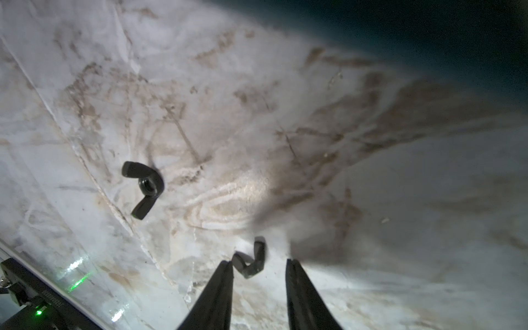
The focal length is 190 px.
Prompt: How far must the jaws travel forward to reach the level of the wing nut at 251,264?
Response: 0.8 centimeters

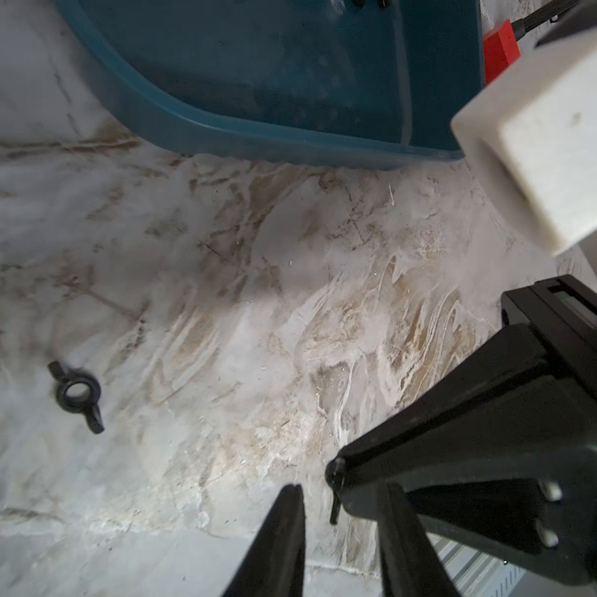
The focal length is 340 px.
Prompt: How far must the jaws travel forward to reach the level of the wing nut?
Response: 5.8 centimeters

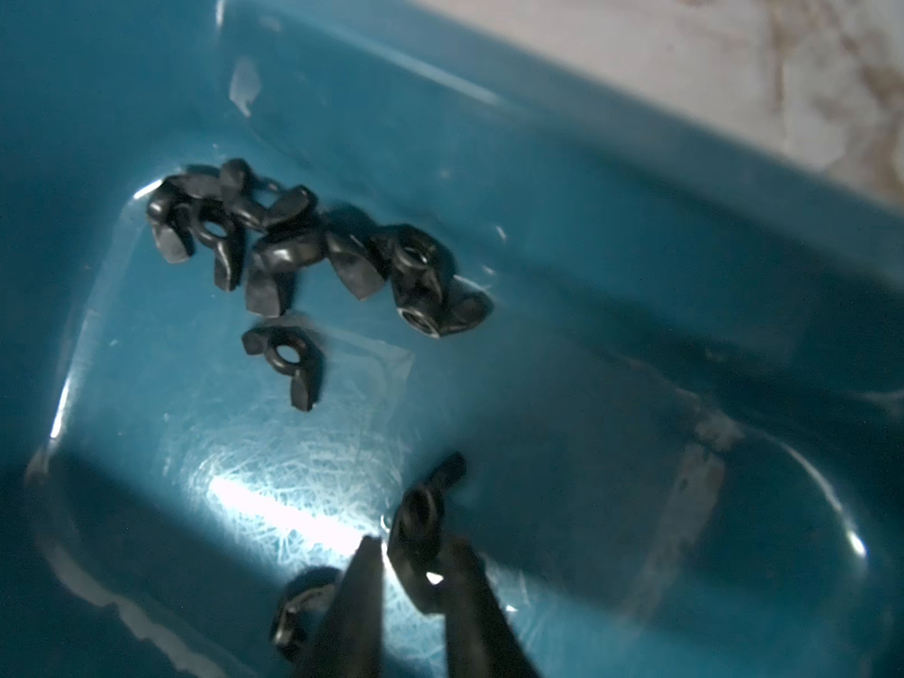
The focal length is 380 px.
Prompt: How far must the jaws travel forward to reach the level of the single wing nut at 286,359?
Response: 2.9 centimeters

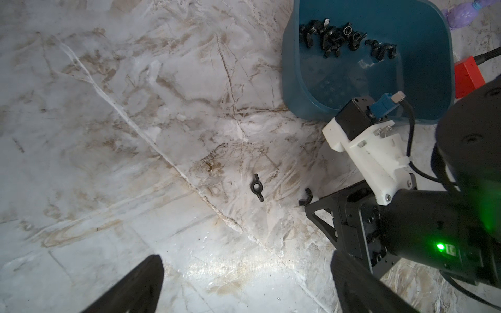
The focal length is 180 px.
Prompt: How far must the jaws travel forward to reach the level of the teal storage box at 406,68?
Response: 26.6 centimeters

